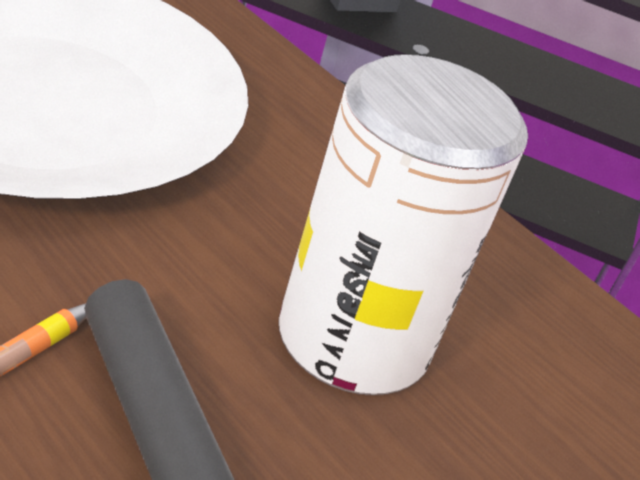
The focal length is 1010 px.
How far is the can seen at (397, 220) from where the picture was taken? approximately 13.5 in
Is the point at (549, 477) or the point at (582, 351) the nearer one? the point at (549, 477)
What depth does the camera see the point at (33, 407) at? approximately 14.3 in
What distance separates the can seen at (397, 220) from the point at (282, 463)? approximately 4.0 in
